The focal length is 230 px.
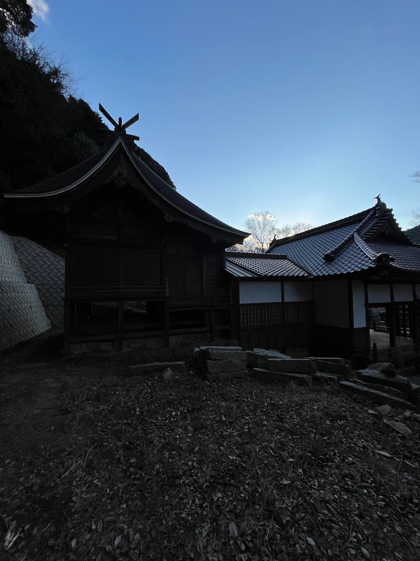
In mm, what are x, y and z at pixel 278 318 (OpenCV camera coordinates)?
(3404, 1904, 11500)

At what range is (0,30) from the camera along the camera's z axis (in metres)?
18.5

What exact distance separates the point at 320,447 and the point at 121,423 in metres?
3.36

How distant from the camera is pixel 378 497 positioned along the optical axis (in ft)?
9.48

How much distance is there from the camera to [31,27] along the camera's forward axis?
2206cm

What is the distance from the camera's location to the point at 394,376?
5887 millimetres

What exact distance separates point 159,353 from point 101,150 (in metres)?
8.33

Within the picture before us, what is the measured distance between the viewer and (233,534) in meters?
2.41

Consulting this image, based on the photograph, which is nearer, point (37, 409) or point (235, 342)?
point (37, 409)

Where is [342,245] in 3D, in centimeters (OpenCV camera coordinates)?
(708, -185, 1236)

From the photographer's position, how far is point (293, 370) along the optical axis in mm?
6297

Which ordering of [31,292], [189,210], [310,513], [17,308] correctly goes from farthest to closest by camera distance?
1. [31,292]
2. [17,308]
3. [189,210]
4. [310,513]

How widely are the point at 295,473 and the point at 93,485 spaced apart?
265 centimetres

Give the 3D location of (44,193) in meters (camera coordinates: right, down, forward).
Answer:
(-4.91, -2.59, 6.89)

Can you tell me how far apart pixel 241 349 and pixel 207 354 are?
3.38 ft

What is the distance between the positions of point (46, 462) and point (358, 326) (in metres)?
11.9

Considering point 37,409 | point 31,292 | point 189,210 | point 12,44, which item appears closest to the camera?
point 37,409

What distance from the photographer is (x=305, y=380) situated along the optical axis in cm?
586

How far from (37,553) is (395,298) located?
49.0ft

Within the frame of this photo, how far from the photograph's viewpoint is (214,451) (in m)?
3.53

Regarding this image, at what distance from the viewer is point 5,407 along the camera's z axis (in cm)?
454

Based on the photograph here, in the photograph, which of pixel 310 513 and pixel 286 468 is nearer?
pixel 310 513

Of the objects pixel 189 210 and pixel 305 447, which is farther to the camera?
pixel 189 210
